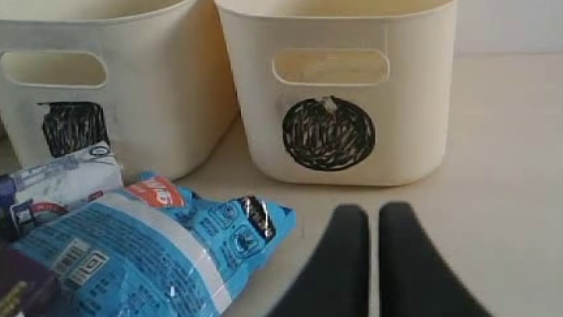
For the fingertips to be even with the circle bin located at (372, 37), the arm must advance 29.5 cm.
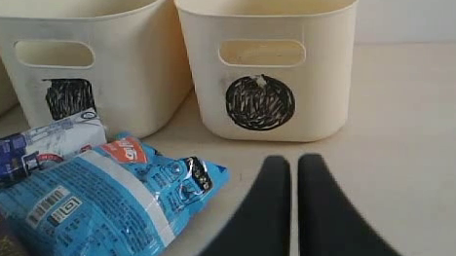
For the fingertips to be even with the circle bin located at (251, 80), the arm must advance 31.2 cm.
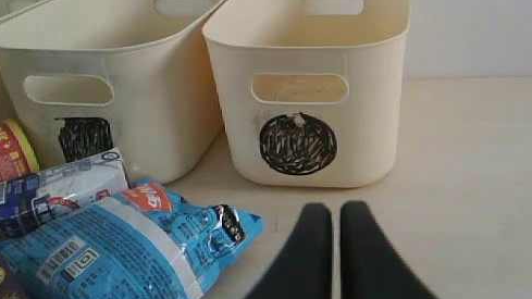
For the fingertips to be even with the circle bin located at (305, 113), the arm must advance 31.0 cm.
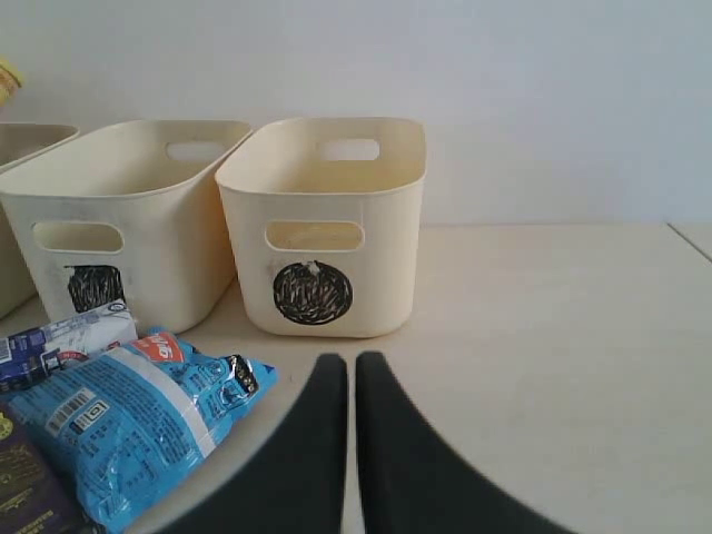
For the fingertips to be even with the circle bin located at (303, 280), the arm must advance 31.5 cm.
